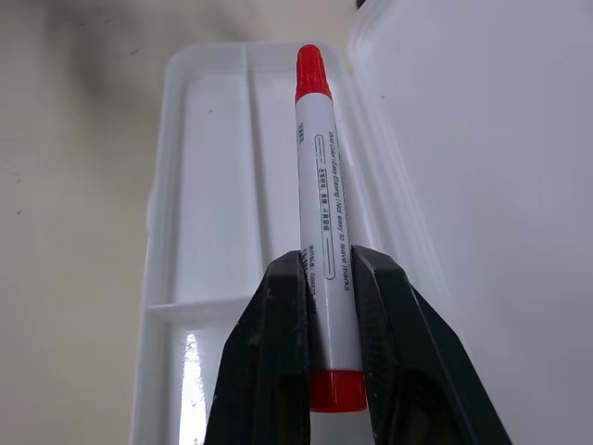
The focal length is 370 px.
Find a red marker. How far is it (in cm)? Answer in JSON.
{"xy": [321, 233], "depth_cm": 9.3}
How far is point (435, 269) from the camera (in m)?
0.133
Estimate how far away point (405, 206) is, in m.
0.142
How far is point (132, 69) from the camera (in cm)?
19.5
